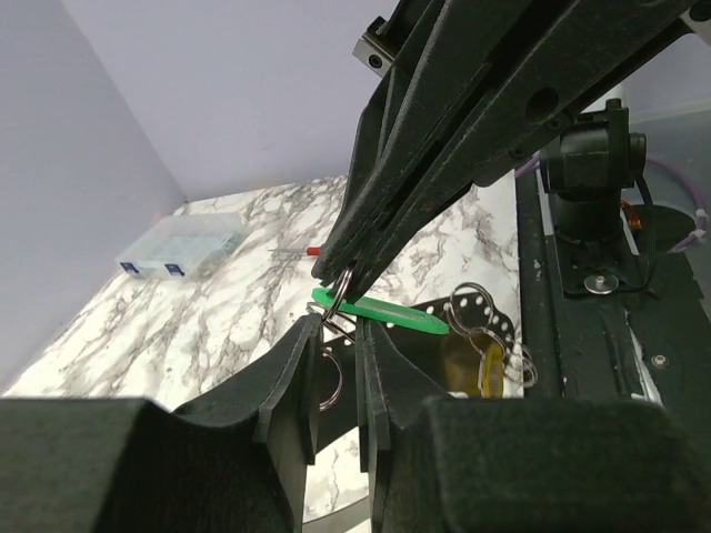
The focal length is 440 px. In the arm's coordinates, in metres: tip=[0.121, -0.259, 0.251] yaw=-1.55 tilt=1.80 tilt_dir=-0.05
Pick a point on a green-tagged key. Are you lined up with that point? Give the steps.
Green-tagged key: pixel (369, 308)
Going straight down, the gripper lands at: (339, 327)
Offset right in the picture ≈ 0.012 m
Offset up in the picture ≈ 0.001 m
Picture right, in the arm's axes = (cos(yaw), sin(yaw)) = (cos(-1.55), sin(-1.55)) = (0.021, -1.000)
Picture up, in the arm's axes = (-sin(yaw), cos(yaw)) = (1.000, 0.021)
Move = offset right * picture right + offset up * picture up = 0.012 * (0.021, -1.000) + 0.001 * (1.000, 0.021) = (0.001, -0.012) m
New position = tip + move = (0.121, -0.259) + (0.001, -0.012) = (0.122, -0.271) m
Length of the move = sqrt(0.001^2 + (-0.012)^2) = 0.012 m
Lined up (within 0.02 m)? 0.012 < 0.02, so yes
